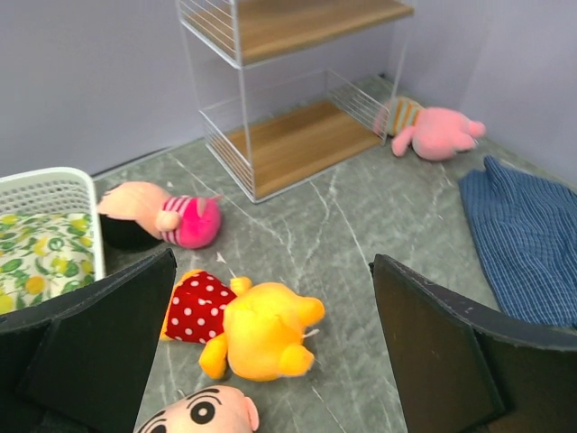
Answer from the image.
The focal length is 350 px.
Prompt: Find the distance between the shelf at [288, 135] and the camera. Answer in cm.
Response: 72.1

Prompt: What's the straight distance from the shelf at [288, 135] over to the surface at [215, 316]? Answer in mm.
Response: 430

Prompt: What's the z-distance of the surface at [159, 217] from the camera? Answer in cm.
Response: 50.0

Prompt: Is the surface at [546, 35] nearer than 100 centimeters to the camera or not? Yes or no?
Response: Yes.

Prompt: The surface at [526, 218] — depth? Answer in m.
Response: 0.518

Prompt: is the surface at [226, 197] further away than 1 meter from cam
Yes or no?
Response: No.

